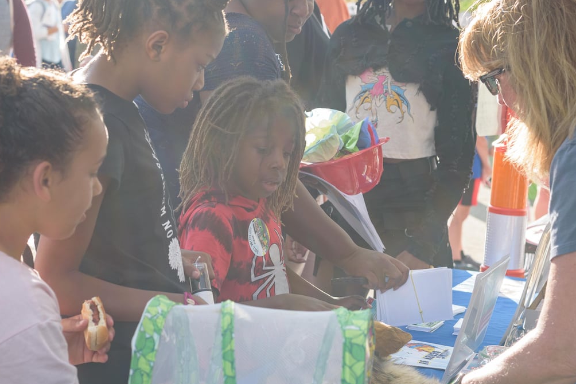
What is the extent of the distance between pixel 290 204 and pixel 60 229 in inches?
39.9

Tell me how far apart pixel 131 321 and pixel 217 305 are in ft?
1.40

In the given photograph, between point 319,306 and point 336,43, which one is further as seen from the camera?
point 336,43

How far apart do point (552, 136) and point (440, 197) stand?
125 cm

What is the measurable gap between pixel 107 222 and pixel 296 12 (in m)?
1.06

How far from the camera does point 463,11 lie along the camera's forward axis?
11.0ft

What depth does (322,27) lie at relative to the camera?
3416mm

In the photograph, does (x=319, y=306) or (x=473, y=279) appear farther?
(x=473, y=279)

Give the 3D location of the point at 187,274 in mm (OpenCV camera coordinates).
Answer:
(-220, 180, 1714)

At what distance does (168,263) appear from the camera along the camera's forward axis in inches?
64.2

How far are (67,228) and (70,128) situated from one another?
0.17 metres

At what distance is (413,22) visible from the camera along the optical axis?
3005 millimetres

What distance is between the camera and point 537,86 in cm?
158

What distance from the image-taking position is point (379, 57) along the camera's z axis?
9.58ft

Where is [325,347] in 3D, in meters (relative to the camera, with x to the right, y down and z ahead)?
(0.05, 0.23, 1.17)

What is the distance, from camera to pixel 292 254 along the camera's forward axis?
8.97ft

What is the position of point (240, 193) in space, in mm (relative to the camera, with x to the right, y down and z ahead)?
(-124, 3, 2052)

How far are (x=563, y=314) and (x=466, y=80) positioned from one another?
4.94ft

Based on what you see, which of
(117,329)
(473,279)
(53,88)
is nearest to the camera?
(53,88)

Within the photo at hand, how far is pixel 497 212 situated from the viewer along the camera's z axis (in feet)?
10.2

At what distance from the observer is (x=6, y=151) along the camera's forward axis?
1198 millimetres

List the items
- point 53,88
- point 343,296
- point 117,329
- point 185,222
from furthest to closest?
point 343,296, point 185,222, point 117,329, point 53,88

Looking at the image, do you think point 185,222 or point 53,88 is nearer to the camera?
point 53,88
